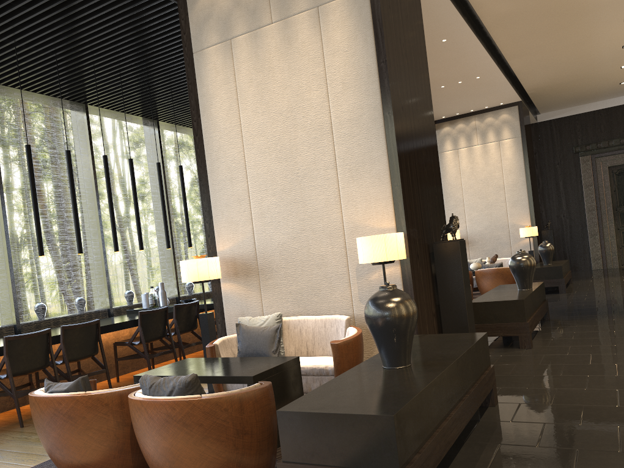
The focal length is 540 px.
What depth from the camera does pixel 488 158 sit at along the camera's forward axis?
1280 centimetres

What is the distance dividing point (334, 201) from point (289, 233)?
540 millimetres

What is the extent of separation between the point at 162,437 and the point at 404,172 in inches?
116

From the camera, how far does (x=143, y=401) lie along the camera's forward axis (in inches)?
104

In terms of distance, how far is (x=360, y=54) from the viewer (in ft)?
15.3

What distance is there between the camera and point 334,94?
480 cm

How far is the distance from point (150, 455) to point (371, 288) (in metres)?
2.47

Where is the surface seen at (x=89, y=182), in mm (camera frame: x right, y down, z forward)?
(-3421, -781, 8381)

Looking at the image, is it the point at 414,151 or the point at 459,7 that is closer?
the point at 414,151

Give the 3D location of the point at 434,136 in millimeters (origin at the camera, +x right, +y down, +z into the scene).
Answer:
(1251, -989, 5578)

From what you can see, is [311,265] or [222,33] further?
[222,33]

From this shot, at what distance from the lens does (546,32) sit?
8.96m

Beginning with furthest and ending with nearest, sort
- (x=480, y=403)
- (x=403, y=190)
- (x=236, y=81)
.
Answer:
1. (x=236, y=81)
2. (x=403, y=190)
3. (x=480, y=403)

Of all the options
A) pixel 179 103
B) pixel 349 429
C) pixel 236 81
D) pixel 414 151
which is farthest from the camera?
pixel 179 103

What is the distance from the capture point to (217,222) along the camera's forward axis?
5.45 m

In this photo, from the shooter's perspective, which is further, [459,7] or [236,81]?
[459,7]

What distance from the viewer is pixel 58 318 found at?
7.52 meters

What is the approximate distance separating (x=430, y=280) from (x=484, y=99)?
821 cm

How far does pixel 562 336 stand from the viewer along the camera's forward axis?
19.5ft

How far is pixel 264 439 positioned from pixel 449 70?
8377 millimetres

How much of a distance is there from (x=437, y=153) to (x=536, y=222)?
801 cm

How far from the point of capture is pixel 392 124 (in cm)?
452

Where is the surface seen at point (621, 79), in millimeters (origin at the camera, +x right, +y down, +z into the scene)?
(6961, -3477, 12410)
